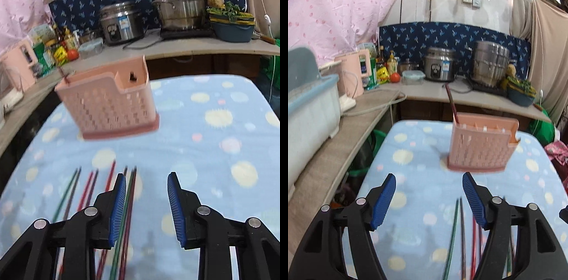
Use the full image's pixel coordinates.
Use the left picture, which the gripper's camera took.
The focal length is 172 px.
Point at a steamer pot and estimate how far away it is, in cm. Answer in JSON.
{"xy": [178, 3], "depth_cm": 63.6}
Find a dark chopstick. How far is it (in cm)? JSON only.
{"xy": [130, 199], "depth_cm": 26.3}
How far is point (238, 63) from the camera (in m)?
0.719
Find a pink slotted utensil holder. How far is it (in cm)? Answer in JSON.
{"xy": [109, 105], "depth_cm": 32.3}
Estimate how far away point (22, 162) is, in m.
0.396
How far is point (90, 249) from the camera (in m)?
0.055
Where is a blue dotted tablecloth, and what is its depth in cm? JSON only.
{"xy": [228, 122], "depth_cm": 33.1}
